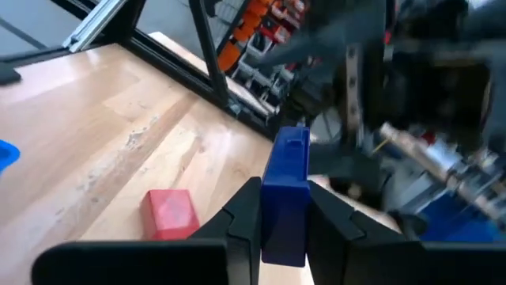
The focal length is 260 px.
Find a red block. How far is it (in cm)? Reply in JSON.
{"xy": [168, 213], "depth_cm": 24.0}
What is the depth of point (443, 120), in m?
0.162
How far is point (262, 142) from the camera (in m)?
0.516
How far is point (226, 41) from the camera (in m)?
2.338
